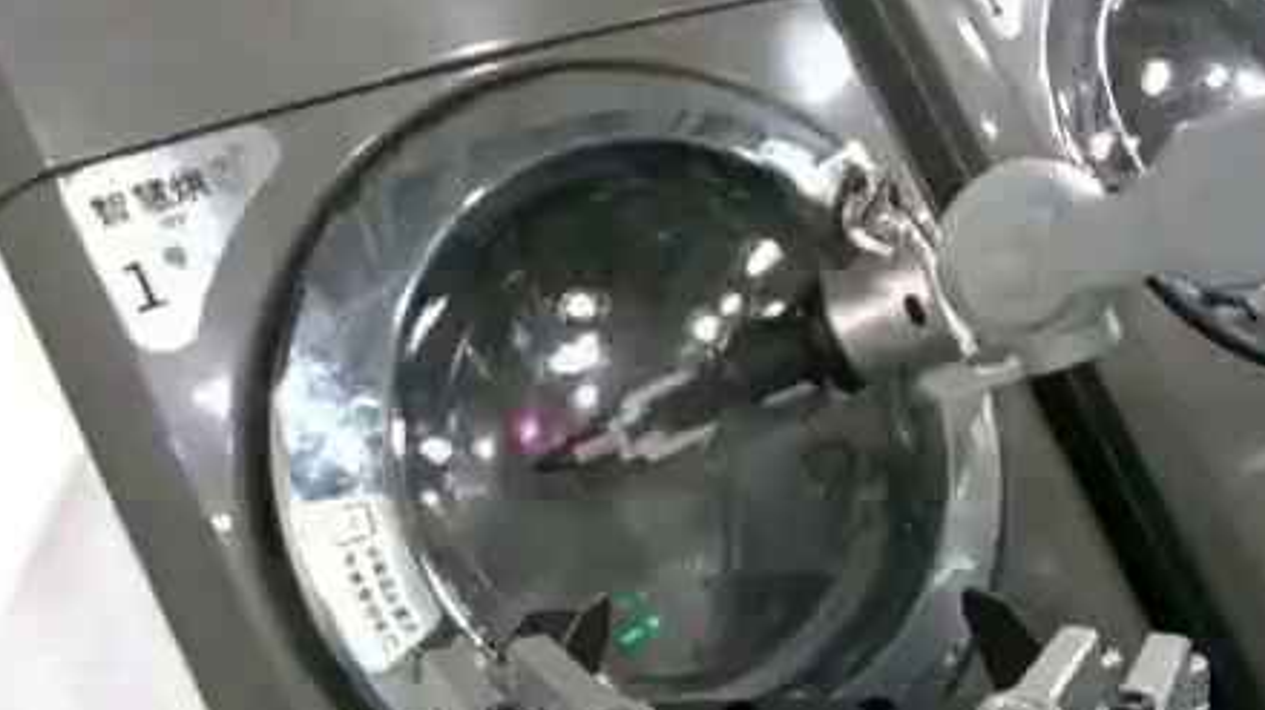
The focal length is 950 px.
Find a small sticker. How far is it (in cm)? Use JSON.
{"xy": [159, 202], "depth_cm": 58.2}
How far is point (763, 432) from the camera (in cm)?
71.9
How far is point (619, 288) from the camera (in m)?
0.713
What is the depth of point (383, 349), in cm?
59.6
